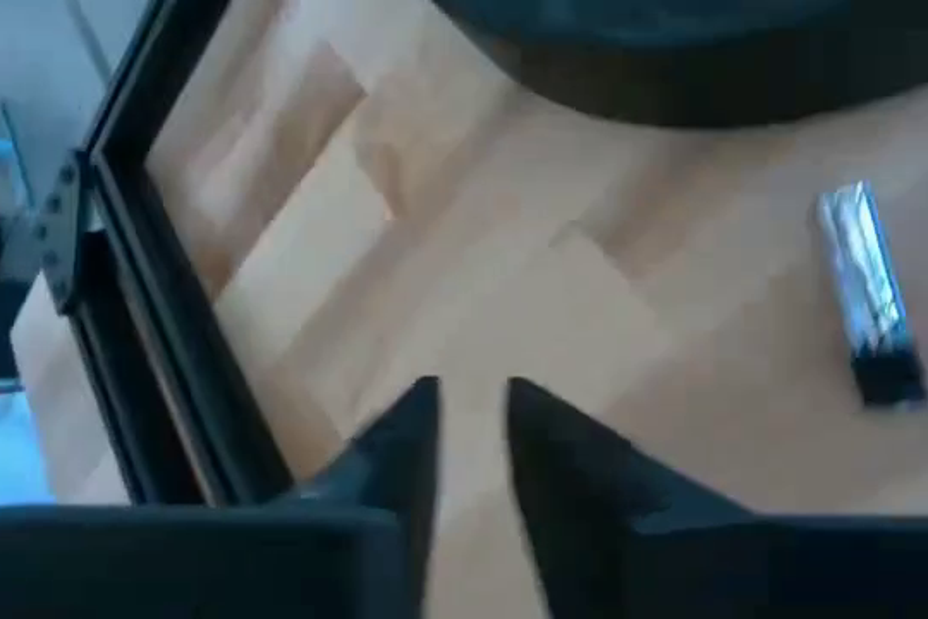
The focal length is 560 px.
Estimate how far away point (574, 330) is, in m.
0.147
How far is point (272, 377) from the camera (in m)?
0.222
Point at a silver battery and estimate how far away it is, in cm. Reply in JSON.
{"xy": [868, 318], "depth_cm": 10.9}
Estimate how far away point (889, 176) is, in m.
0.109
